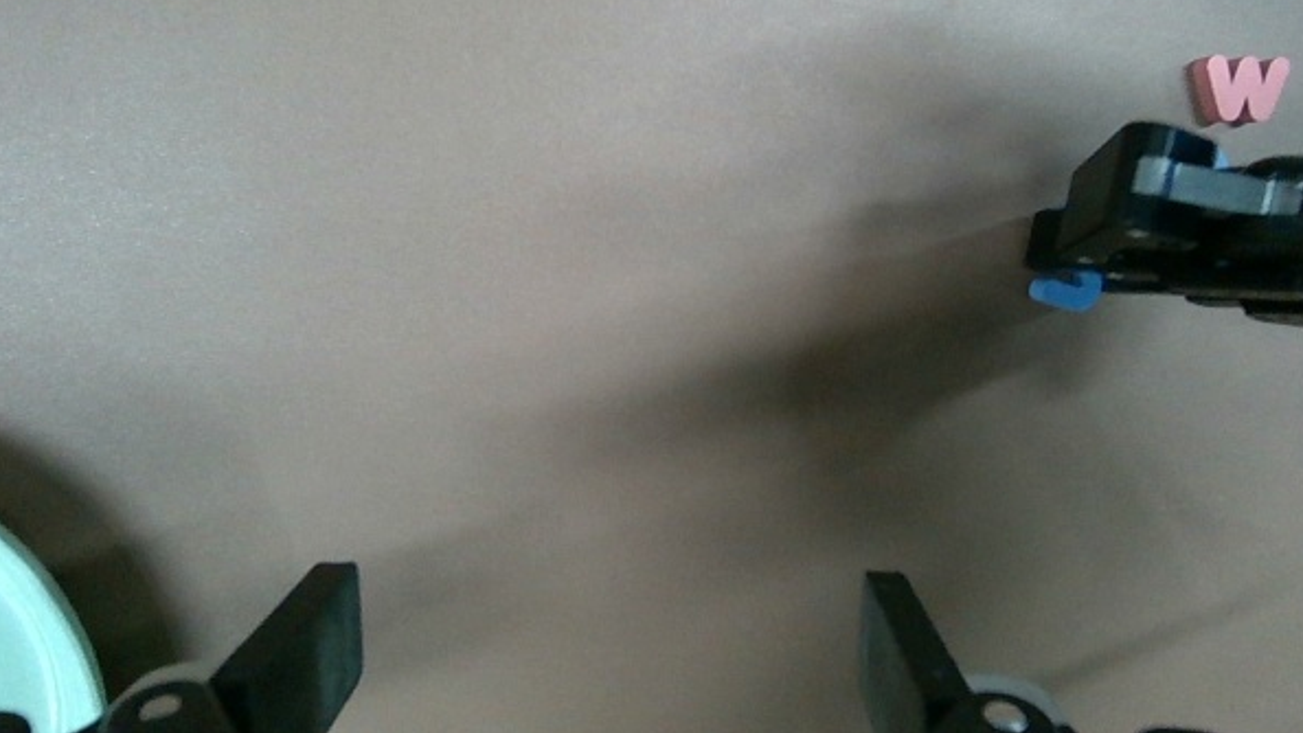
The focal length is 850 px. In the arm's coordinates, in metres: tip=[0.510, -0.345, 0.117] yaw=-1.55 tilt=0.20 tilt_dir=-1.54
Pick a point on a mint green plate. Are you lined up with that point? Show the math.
Mint green plate: pixel (27, 663)
Going straight down, the gripper lands at: (562, 445)
Error right in the image ≈ -0.161 m
Error up in the image ≈ -0.053 m
Image right, in the arm's axes = (cos(yaw), sin(yaw)) = (cos(-1.55), sin(-1.55)) = (0.021, -1.000)
Image up, in the arm's axes = (-sin(yaw), cos(yaw)) = (1.000, 0.021)
Move = error right × image right + error up × image up = -0.161 × (0.021, -1.000) + (-0.053) × (1.000, 0.021) = (-0.056, 0.160) m
New position = tip + move = (0.510, -0.345) + (-0.056, 0.160) = (0.454, -0.185) m
Distance to move = √((-0.056)² + 0.160²) = 0.170 m
Lined up (within 0.02 m)? 0.170 ≥ 0.02, so no
